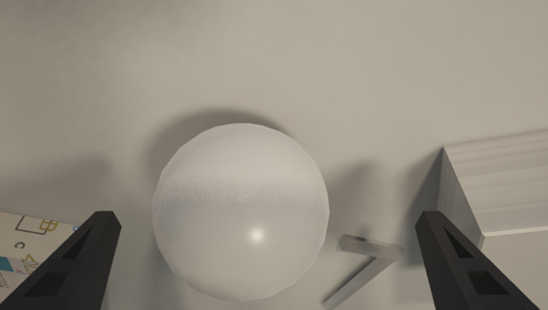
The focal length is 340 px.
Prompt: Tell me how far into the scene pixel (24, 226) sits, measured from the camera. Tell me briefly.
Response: It's about 16.9 centimeters away.

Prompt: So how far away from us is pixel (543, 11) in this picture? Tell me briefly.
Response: It's 9.3 centimeters away.

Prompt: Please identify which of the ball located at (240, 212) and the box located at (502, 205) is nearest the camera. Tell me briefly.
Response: Going with the ball.

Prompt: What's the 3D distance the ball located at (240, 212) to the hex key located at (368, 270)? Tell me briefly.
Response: They're about 13.5 centimeters apart.

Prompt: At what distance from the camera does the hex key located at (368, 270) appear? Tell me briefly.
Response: It's 19.4 centimeters away.

